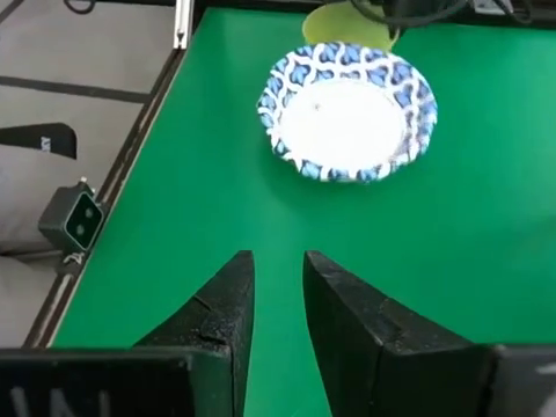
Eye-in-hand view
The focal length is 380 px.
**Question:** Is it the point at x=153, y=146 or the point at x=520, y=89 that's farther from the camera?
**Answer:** the point at x=520, y=89

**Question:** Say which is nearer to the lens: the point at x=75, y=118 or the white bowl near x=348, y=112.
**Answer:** the white bowl near x=348, y=112

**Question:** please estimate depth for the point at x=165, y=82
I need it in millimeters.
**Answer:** 477 mm

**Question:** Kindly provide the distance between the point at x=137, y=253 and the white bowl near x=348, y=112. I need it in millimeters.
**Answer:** 275 mm

